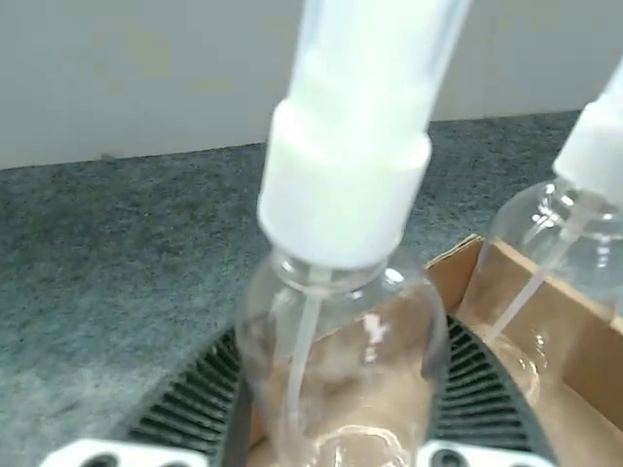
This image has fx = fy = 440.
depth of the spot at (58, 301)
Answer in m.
It's roughly 0.213 m from the lens.
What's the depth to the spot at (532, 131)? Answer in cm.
About 31.2 cm from the camera.
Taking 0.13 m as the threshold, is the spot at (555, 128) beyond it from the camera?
Yes
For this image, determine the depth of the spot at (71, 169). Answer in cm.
Around 28.3 cm.
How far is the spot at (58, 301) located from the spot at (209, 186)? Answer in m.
roughly 0.103 m
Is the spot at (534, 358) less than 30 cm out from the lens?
Yes
